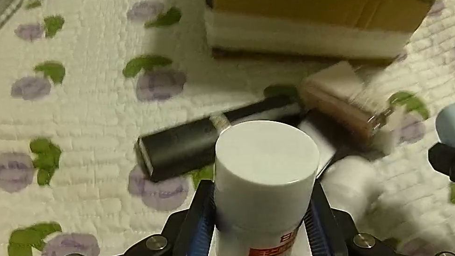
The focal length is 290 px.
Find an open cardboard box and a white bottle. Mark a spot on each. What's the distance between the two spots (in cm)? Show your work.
Open cardboard box: at (310, 0), depth: about 22.4 cm
White bottle: at (262, 187), depth: about 8.1 cm
Difference across the image: about 12.3 cm
Depth difference = 22.4 - 8.1 = 14.3 cm
Total distance = sqrt(difference across the image^2 + depth difference^2) = sqrt(12.3^2 + 14.3^2) = 18.9 cm
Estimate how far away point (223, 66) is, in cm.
29.8
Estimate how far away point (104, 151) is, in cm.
21.4
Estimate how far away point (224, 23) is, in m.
0.25
